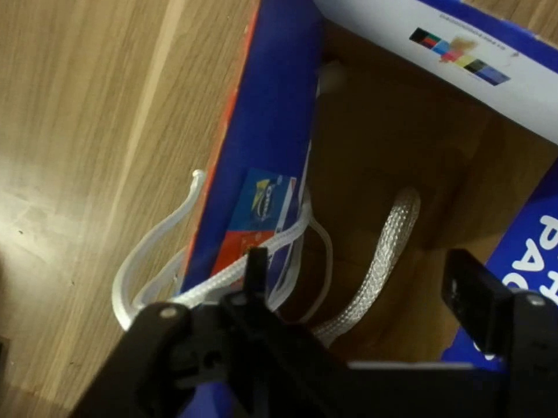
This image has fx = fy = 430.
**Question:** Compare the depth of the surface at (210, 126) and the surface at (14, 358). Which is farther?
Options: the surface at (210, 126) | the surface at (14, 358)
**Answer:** the surface at (14, 358)

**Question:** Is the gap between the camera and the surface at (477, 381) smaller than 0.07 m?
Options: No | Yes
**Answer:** No

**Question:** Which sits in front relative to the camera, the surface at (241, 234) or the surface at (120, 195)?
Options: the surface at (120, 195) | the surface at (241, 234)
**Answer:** the surface at (241, 234)

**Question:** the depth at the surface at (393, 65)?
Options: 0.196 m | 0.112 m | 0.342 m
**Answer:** 0.342 m

